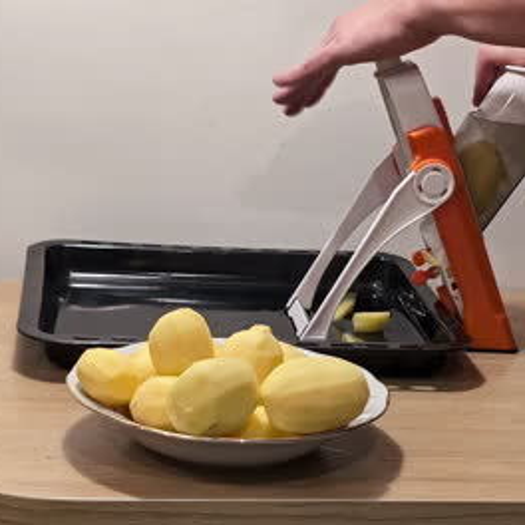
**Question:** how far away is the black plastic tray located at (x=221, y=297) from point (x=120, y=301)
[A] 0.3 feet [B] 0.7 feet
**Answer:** [A] 0.3 feet

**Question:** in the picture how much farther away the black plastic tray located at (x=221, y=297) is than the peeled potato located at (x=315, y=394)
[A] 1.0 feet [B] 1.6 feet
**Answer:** [B] 1.6 feet

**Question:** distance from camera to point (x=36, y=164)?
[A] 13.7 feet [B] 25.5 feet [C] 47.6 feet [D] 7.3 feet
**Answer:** [D] 7.3 feet

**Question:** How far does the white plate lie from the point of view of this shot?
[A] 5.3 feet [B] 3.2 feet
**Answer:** [A] 5.3 feet

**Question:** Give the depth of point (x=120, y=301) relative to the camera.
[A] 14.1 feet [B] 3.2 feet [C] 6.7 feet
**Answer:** [C] 6.7 feet

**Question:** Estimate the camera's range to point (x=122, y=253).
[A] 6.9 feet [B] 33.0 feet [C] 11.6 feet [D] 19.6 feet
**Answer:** [A] 6.9 feet

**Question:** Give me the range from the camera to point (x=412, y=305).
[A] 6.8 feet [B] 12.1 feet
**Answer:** [A] 6.8 feet

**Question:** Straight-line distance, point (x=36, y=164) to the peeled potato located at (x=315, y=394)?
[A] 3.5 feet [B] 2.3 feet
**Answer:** [B] 2.3 feet

